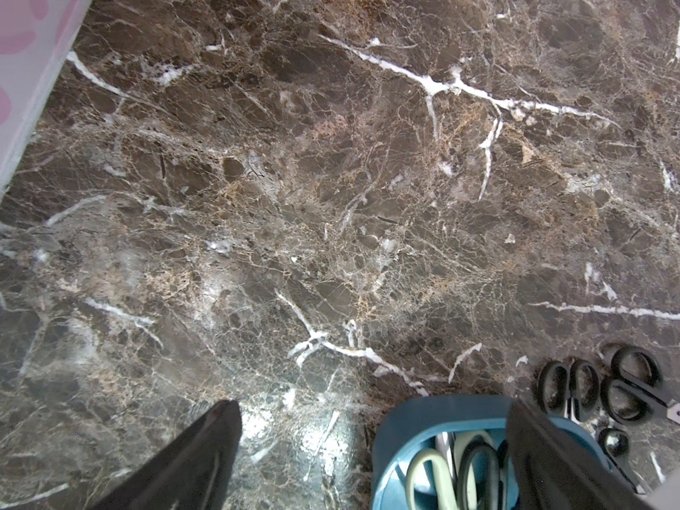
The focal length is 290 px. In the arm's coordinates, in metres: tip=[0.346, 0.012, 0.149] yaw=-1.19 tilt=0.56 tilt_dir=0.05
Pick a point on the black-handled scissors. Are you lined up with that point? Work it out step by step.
Black-handled scissors: at (575, 400)
Spot straight below the gripper: (339, 332)
Offset right in the picture ~ 0.210 m
Offset up in the picture ~ -0.064 m
Picture right, in the arm's axes = (cos(yaw), sin(yaw)) = (cos(-1.19), sin(-1.19)) = (0.372, -0.928)
Picture up, in the arm's axes = (-sin(yaw), cos(yaw)) = (0.928, 0.372)
Move = offset right * picture right + offset up * picture up = 0.210 * (0.372, -0.928) + (-0.064) * (0.928, 0.372) = (0.019, -0.219) m
Target = tip + move = (0.346, 0.012) + (0.019, -0.219) = (0.365, -0.207) m
Distance to move = sqrt(0.019**2 + (-0.219)**2) = 0.220 m
Lined up (within 0.02 m)? 0.220 >= 0.02, so no
